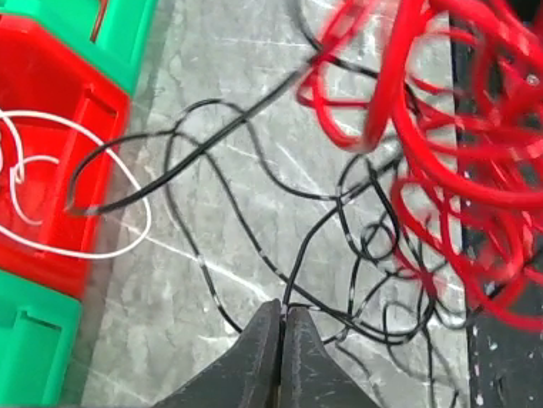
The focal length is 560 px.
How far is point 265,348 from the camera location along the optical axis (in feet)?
0.355

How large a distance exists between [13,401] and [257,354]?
0.176m

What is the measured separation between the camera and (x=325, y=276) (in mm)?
315

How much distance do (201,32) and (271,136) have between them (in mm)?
94

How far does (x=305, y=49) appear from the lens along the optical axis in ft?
1.291

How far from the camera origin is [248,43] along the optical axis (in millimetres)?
392

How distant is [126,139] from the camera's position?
0.342 meters

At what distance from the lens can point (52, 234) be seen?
26.7 cm

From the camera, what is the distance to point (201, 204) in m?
0.331

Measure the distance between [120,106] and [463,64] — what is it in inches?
9.38

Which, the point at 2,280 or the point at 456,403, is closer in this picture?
the point at 2,280

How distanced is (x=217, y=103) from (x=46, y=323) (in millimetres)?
176

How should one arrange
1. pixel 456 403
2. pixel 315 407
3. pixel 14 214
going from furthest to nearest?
pixel 14 214 → pixel 456 403 → pixel 315 407

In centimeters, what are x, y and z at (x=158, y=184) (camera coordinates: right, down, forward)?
(-6.5, -1.1, 33.5)

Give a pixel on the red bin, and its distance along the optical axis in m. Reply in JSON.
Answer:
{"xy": [27, 77], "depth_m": 0.305}

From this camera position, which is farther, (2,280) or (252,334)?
(2,280)

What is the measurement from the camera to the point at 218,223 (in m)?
0.326

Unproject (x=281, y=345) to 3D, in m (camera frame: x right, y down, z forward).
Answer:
(0.002, 0.029, 0.112)
